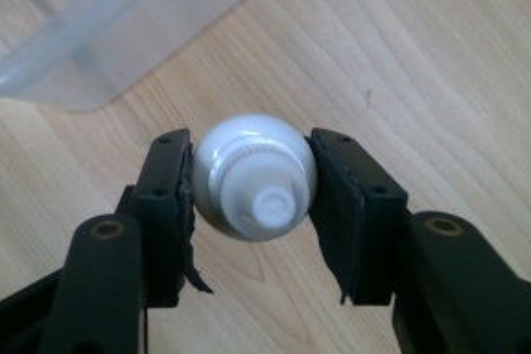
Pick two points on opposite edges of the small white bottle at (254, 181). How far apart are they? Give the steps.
Actual size ≈ 2.8 cm
Opposite edges: (254, 115), (254, 240)
Size in pixels = 240 - 115 = 125 px
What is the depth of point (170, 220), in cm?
7.2
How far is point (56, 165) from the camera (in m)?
0.205
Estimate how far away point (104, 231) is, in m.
0.070
